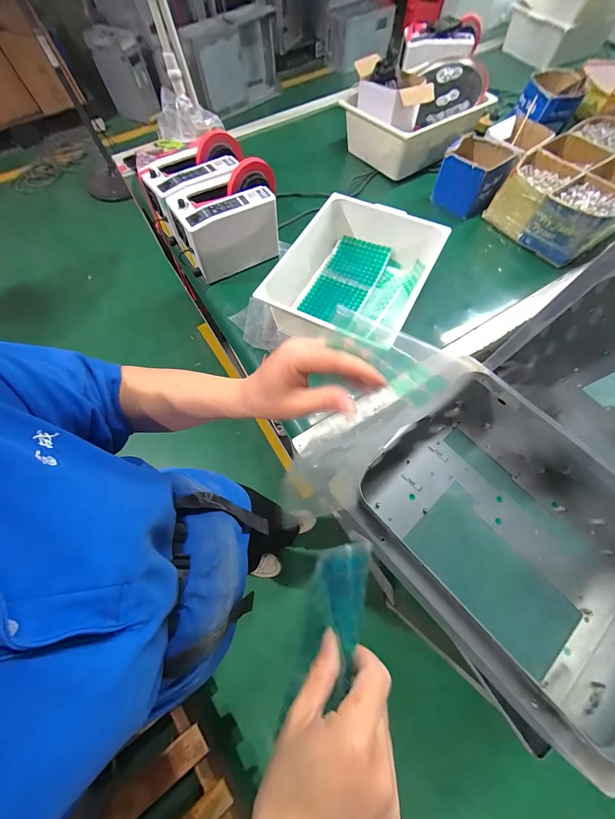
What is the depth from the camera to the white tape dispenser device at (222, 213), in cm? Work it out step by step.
Edges: (172, 234), (275, 181)
True size parallel to the image plane ≈ 27.3 cm
Apparent size = √((275 - 172)² + (234 - 181)²) = 116 px
Focal length ≈ 290 px
Distance from the camera = focal length · true size / apparent size = 290 · 27.3 / 116 = 68.2 cm
